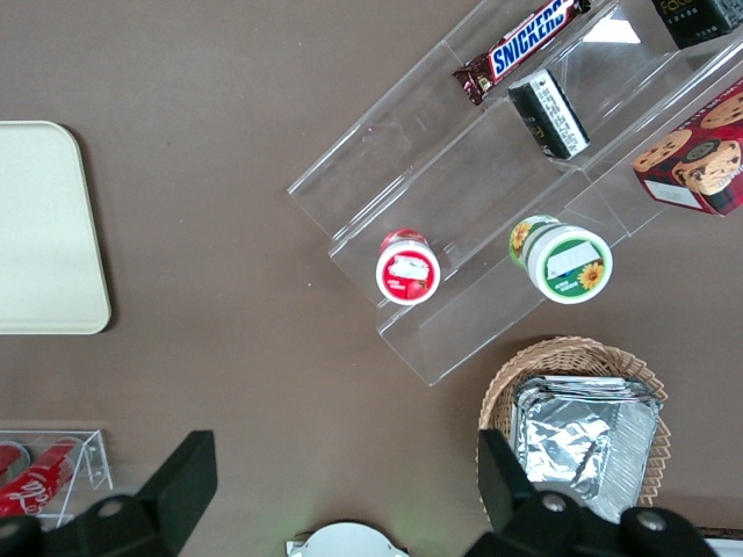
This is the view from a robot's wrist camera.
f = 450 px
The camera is 541 mm above the table.
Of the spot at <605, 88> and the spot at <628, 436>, the spot at <605, 88> is lower.
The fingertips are 408 mm off the table.
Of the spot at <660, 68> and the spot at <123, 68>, the spot at <660, 68> is higher.
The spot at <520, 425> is 75 mm above the table.
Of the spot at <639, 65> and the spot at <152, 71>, the spot at <639, 65> is higher.
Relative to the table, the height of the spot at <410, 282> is 170 mm.
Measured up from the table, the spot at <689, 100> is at 139 mm.
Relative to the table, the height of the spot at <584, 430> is 71 mm.
